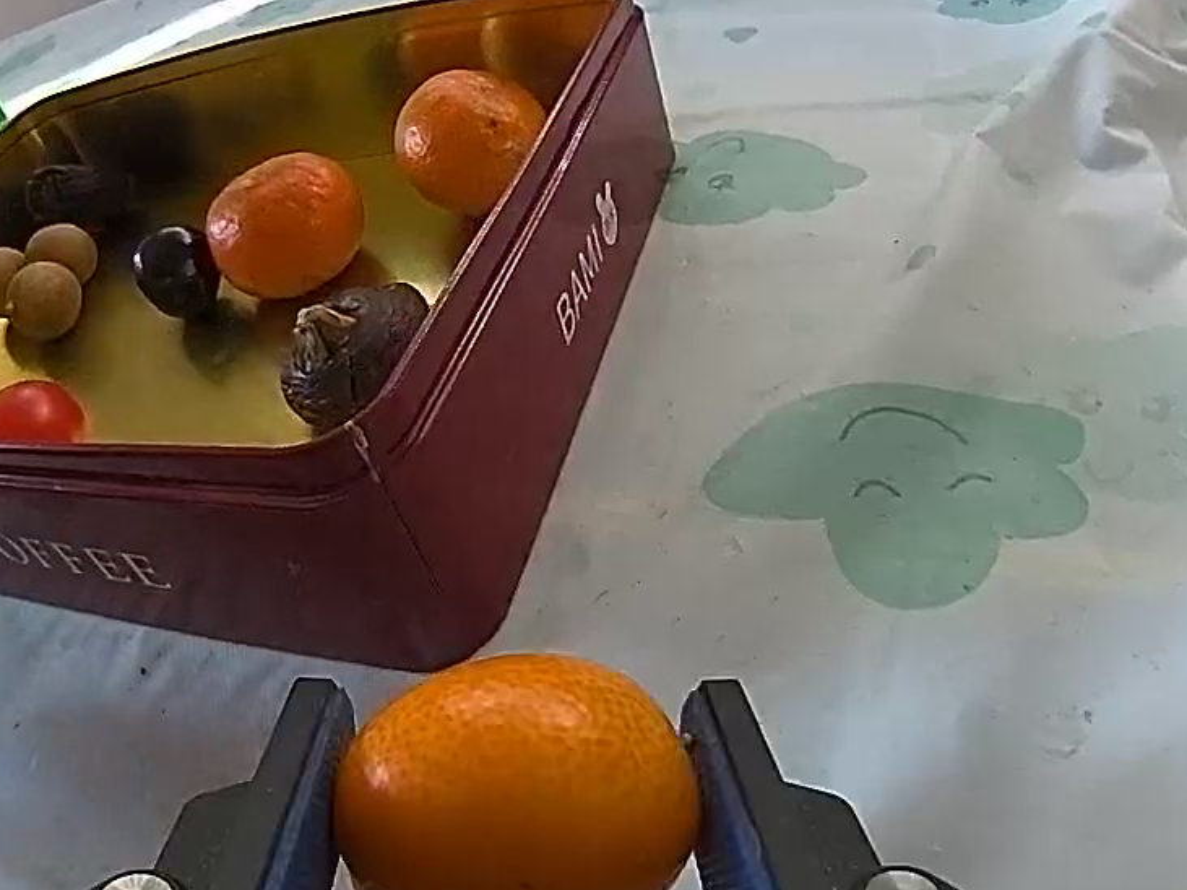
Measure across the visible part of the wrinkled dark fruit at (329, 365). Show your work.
True size ≈ 3.3 cm
Endpoints: (297, 416), (381, 285)
Apparent size = √((381 - 297)² + (416 - 285)²) = 156 px
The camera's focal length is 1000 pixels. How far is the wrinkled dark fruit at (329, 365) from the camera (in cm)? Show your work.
Distance from the camera = focal length × true size / apparent size = 1000 × 3.3 / 156 = 21.2 cm
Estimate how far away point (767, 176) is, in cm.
24.4
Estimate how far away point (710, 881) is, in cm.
9.7
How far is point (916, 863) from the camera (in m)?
0.118
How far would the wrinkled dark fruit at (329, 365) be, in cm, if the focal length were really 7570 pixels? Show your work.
Distance from the camera = focal length × true size / apparent size = 7570 × 3.3 / 156 = 160.1 cm
